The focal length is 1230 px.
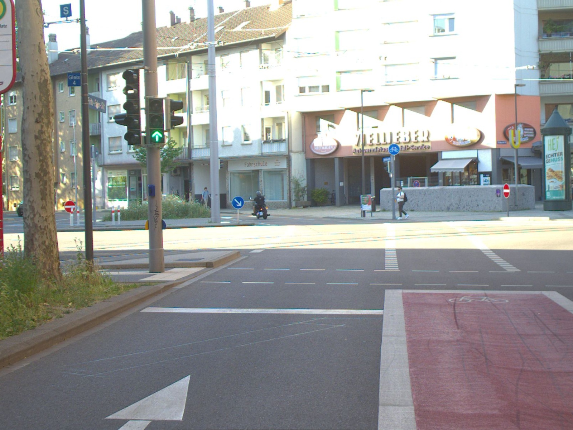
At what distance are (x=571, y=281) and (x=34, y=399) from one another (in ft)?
41.6

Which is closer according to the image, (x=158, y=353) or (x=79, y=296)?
(x=158, y=353)

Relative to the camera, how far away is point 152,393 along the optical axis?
9.09 m

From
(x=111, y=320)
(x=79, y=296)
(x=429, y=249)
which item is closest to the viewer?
(x=111, y=320)

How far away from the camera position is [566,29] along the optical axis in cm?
7926

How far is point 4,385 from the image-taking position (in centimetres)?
961

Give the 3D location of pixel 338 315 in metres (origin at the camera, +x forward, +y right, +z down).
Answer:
(14.73, 0.63, 1.19)

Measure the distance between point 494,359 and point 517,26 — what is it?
222 feet

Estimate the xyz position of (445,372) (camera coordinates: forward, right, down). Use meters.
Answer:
(10.33, 1.33, 1.31)

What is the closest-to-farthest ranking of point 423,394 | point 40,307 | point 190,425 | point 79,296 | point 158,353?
1. point 190,425
2. point 423,394
3. point 158,353
4. point 40,307
5. point 79,296

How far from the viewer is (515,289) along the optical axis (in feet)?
60.2

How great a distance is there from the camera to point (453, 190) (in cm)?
7062

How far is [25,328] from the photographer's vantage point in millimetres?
12020

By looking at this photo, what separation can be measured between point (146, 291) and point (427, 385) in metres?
7.48

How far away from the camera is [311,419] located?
26.9 ft

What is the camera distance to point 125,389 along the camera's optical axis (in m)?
9.30

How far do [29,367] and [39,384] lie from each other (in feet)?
3.06

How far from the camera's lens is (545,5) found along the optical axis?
78.9 m

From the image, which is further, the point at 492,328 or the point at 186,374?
the point at 492,328

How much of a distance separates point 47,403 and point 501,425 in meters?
3.18

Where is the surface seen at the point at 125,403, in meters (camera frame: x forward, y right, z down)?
(8.78, -1.15, 1.34)

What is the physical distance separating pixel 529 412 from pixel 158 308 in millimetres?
7644

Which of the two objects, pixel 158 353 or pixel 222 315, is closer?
pixel 158 353
